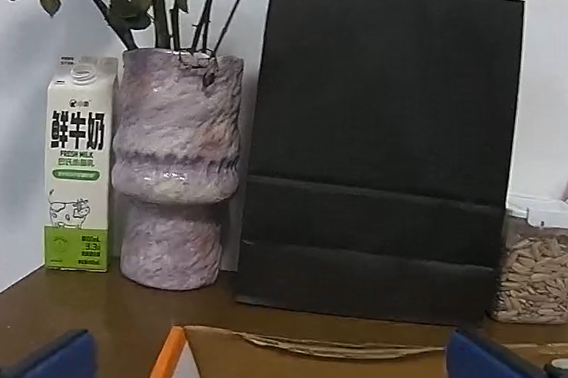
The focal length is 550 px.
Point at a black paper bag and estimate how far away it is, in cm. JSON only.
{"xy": [385, 90], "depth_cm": 51.0}
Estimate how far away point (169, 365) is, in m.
0.266
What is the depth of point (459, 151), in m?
0.506
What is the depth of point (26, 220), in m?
0.689
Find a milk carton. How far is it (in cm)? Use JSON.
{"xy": [79, 131], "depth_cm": 55.6}
